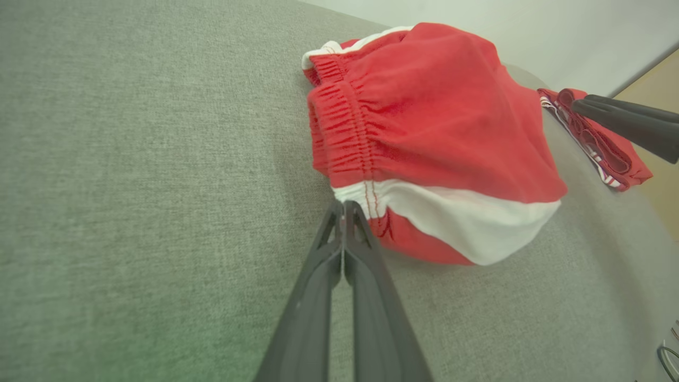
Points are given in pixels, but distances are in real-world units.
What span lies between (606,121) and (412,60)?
22.9cm

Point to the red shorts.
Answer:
(435, 106)

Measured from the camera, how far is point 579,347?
173 mm

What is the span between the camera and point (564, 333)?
172mm

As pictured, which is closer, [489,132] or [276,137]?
[489,132]

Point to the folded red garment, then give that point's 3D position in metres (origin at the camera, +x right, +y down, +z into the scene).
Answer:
[610,158], at (0.358, -0.057, 0.322)

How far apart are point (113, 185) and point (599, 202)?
446 mm

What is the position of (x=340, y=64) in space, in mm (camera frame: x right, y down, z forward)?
(0, -91, 168)

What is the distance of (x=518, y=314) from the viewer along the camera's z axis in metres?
0.162

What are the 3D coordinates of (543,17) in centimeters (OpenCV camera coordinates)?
(47.8, -43.3, 57.1)

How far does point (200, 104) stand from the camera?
142mm

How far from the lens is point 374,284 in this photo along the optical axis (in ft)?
0.225

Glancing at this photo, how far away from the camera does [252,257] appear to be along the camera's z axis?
0.375ft

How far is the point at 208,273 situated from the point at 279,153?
0.073 m

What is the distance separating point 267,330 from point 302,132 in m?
0.111

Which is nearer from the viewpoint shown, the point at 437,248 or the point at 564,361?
the point at 437,248

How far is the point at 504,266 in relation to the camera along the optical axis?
0.175m

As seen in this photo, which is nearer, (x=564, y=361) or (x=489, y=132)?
(x=489, y=132)

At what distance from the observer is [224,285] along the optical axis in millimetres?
105
